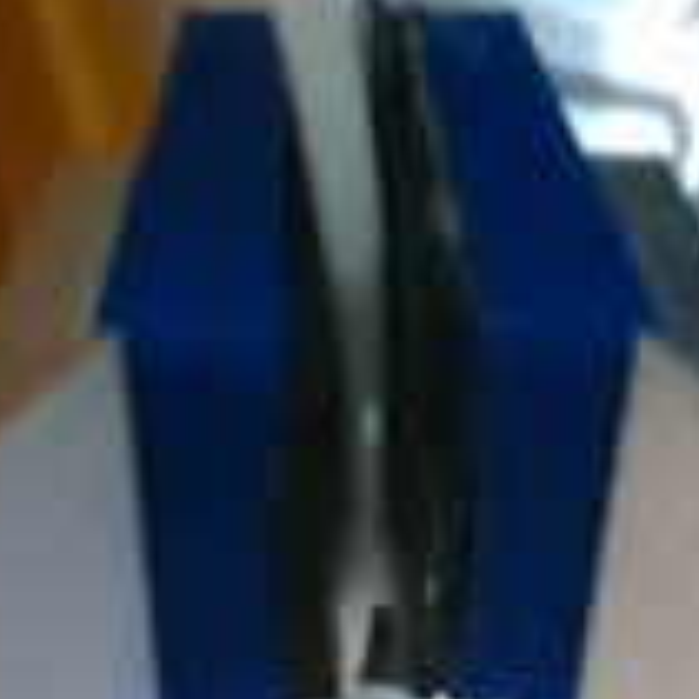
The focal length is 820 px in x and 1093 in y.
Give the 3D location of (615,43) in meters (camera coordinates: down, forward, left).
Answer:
(-0.066, 0.240, -0.076)

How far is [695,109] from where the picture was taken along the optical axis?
0.246 metres

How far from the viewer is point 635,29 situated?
240 mm

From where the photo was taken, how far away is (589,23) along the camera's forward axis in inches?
9.38

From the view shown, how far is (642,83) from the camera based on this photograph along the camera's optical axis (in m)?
0.244

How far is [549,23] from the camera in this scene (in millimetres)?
237

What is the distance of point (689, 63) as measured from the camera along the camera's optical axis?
243 mm

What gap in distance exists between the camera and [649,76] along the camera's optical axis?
0.243m

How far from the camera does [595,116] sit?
0.245 meters

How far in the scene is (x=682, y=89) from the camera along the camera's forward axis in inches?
9.64
